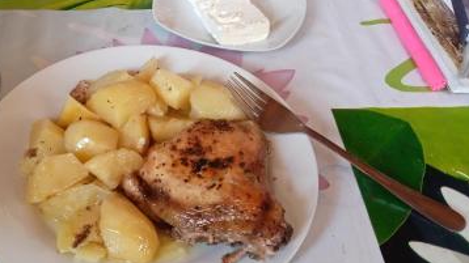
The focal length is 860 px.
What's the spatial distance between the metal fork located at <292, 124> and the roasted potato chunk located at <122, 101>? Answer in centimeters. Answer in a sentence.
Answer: A string stretched from the metal fork located at <292, 124> to the roasted potato chunk located at <122, 101> would measure 12.9 cm.
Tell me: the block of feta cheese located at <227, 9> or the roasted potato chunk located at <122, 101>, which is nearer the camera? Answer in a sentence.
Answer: Comparing the block of feta cheese located at <227, 9> with the roasted potato chunk located at <122, 101>, the nearer to the camera is the roasted potato chunk.
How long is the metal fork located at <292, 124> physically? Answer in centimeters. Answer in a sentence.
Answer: The true length of the metal fork located at <292, 124>, not its pixel size, is 20.8 cm.
